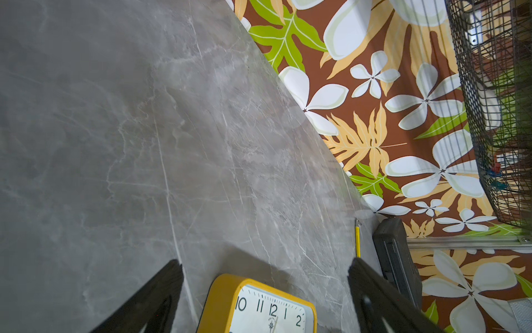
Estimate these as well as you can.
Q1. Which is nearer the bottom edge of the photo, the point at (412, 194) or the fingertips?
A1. The fingertips

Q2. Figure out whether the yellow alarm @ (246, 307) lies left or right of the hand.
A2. left

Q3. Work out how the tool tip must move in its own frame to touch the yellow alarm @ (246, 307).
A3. 1.9 cm left / 12.0 cm down / 4.7 cm forward

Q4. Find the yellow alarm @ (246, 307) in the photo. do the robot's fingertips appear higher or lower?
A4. Higher

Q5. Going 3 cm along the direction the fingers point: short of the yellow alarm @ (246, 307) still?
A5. Yes

